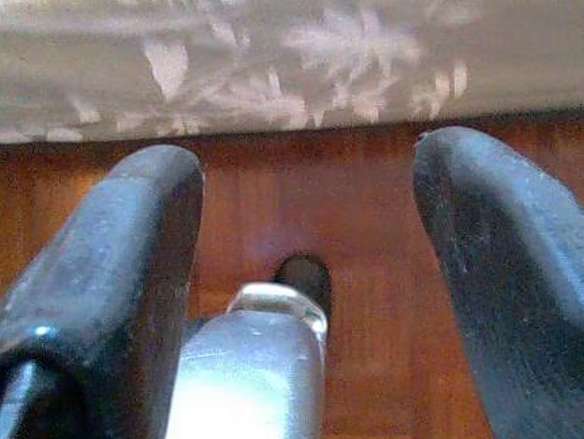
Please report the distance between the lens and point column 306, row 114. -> Point column 306, row 114 has a depth from the camera of 0.446m.
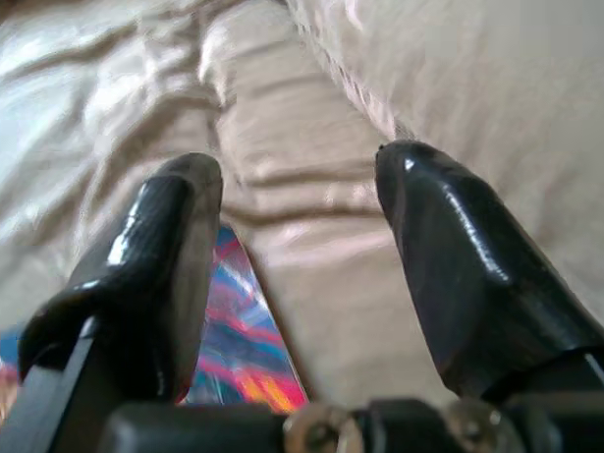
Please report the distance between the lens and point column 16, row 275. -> Point column 16, row 275 has a depth from the camera of 0.300m.
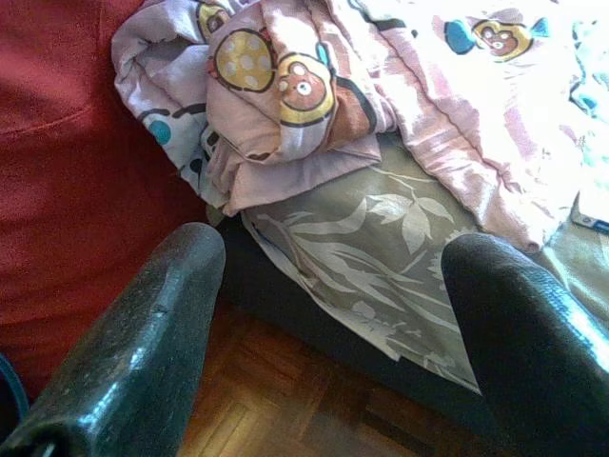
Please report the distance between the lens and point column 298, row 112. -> Point column 298, row 112 has a depth from the camera of 0.347m.
